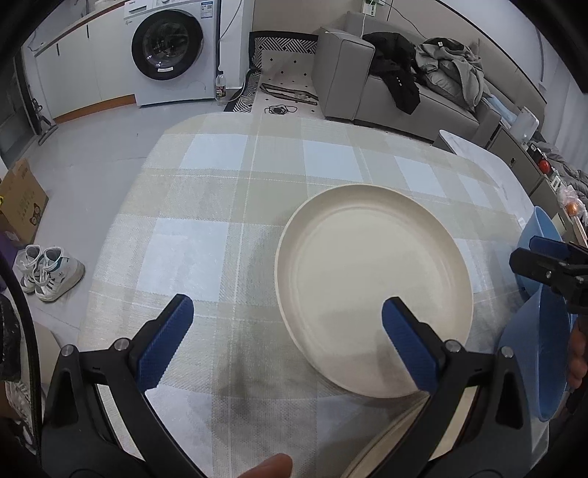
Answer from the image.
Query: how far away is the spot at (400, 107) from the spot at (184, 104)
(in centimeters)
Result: 153.1
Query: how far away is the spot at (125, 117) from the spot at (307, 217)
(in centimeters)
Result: 189.9
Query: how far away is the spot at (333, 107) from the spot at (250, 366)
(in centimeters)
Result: 150.0
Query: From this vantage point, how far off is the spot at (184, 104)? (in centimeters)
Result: 136.4
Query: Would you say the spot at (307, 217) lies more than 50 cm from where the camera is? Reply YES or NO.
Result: NO
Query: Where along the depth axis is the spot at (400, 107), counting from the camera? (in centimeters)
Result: 117.9
